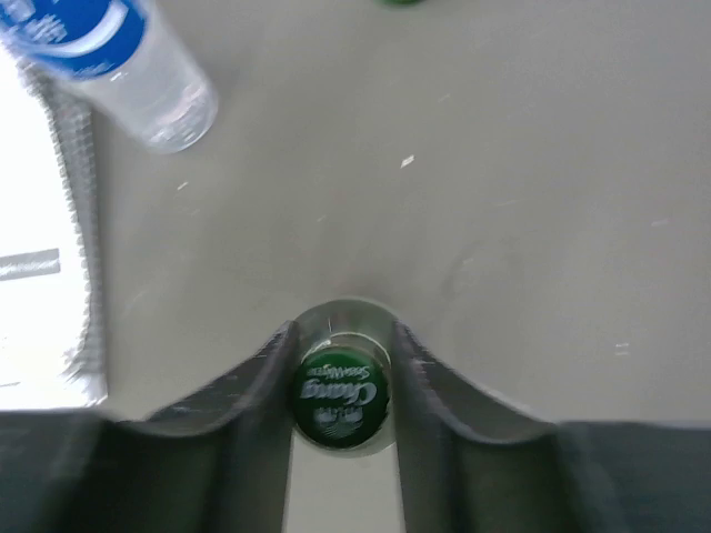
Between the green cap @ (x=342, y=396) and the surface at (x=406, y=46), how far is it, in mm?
273 millimetres

